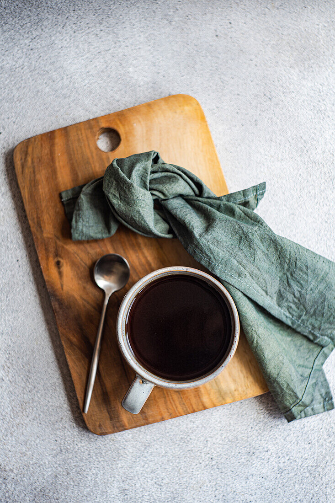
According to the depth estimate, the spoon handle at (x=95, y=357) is 0.415 m from the camera.
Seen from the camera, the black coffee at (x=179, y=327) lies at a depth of 0.377 m.
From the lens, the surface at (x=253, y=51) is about 0.514 m away.
